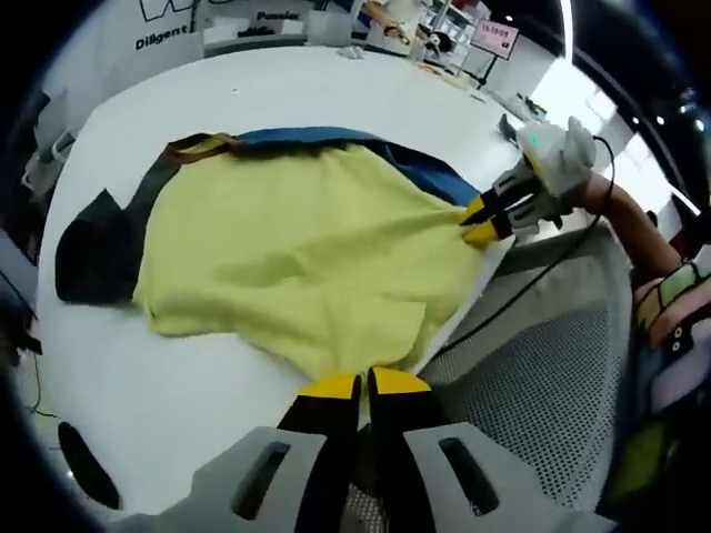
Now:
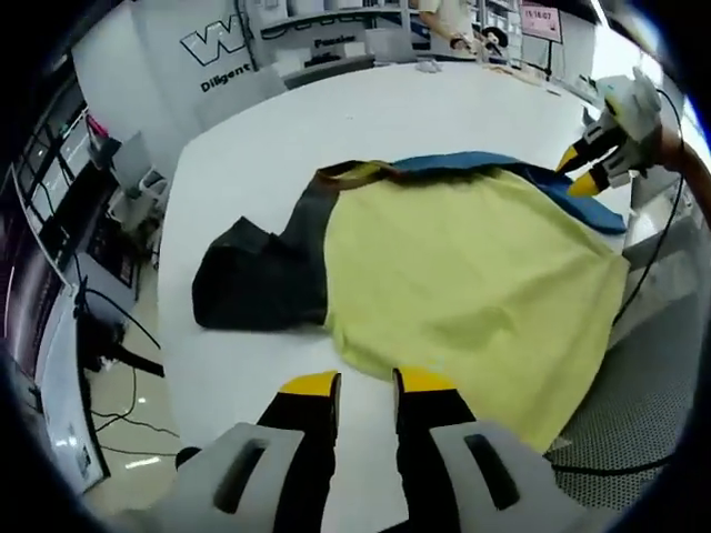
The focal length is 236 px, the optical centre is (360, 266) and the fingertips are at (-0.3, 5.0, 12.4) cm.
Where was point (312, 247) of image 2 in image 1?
[140, 222]
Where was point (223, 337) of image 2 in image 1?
[74, 310]
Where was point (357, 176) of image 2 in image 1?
[203, 149]
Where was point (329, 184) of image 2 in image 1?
[176, 158]
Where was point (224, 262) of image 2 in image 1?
[84, 236]
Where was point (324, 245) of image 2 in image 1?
[148, 222]
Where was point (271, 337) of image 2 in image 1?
[103, 310]
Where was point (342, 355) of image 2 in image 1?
[152, 326]
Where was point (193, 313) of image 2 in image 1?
[55, 286]
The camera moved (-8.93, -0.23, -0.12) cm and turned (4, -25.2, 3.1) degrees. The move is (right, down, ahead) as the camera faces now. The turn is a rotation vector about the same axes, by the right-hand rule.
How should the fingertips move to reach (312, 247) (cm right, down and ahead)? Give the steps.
In image 1: (140, 222)
Lens distortion: too large to triangulate
Depth by eye: about 24.6 cm
Right of the camera = (x - centre x) * depth / focal length = (312 - 360) * 24.6 / 236 = -5.0 cm
Down from the camera = (y - centre y) * depth / focal length = (247 - 266) * 24.6 / 236 = -2.0 cm
From the fingertips = (right, down, depth) - fingertips = (-5.0, -2.0, 24.6) - (-0.3, 5.0, 12.4) = (-4.7, -7.0, 12.2) cm
Between the fingers? no
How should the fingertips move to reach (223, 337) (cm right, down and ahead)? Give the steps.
In image 1: (74, 310)
Lens distortion: too large to triangulate
Depth by eye: about 21.7 cm
Right of the camera: about -14.9 cm
Down from the camera: about 7.7 cm
From the fingertips = (right, down, depth) - fingertips = (-14.9, 7.7, 21.7) - (-0.3, 5.0, 12.4) = (-14.6, 2.7, 9.3) cm
Between the fingers? no
